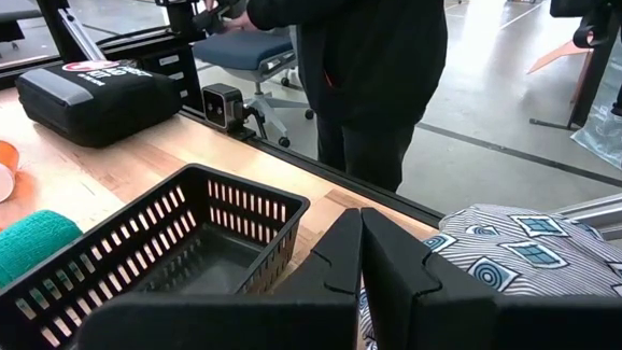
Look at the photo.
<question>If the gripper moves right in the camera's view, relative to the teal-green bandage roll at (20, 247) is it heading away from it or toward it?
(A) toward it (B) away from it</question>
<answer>(B) away from it</answer>
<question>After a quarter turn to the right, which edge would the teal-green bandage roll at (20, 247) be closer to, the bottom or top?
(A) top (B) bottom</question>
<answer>(A) top</answer>
